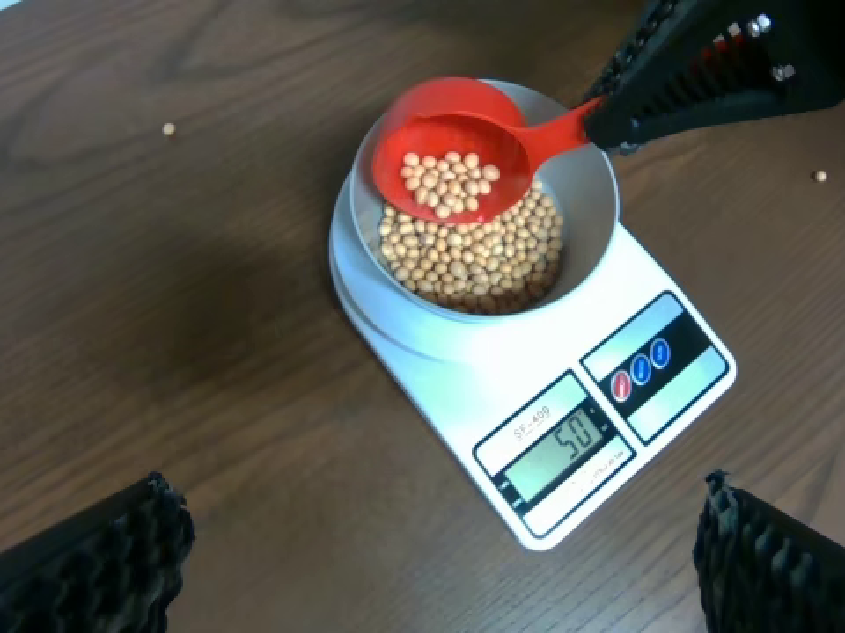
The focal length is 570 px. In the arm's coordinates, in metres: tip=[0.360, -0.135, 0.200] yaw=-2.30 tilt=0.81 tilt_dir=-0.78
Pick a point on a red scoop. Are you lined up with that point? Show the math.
Red scoop: at (448, 157)
Going straight down, the gripper lands at: (421, 522)
Error right in the image ≈ 0.005 m
Error up in the image ≈ 0.140 m
Image right, in the arm's axes = (cos(yaw), sin(yaw)) = (cos(-2.30), sin(-2.30)) = (-0.666, -0.746)
Image up, in the arm's axes = (-sin(yaw), cos(yaw)) = (0.746, -0.666)
Move = error right * image right + error up * image up = 0.005 * (-0.666, -0.746) + 0.140 * (0.746, -0.666) = (0.101, -0.097) m
Goal = tip + move = (0.360, -0.135) + (0.101, -0.097) = (0.461, -0.232) m
Length of the move = sqrt(0.101^2 + (-0.097)^2) = 0.140 m
Lined up (within 0.02 m)? 0.140 >= 0.02, so no
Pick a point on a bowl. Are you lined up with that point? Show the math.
Bowl: at (585, 185)
Going straight down, the gripper lands at: (421, 522)
Error right in the image ≈ 0.073 m
Error up in the image ≈ 0.154 m
Image right, in the arm's axes = (cos(yaw), sin(yaw)) = (cos(-2.30), sin(-2.30)) = (-0.666, -0.746)
Image up, in the arm's axes = (-sin(yaw), cos(yaw)) = (0.746, -0.666)
Move = error right * image right + error up * image up = 0.073 * (-0.666, -0.746) + 0.154 * (0.746, -0.666) = (0.066, -0.157) m
Goal = tip + move = (0.360, -0.135) + (0.066, -0.157) = (0.426, -0.292) m
Length of the move = sqrt(0.066^2 + (-0.157)^2) = 0.170 m
Lined up (within 0.02 m)? 0.170 >= 0.02, so no
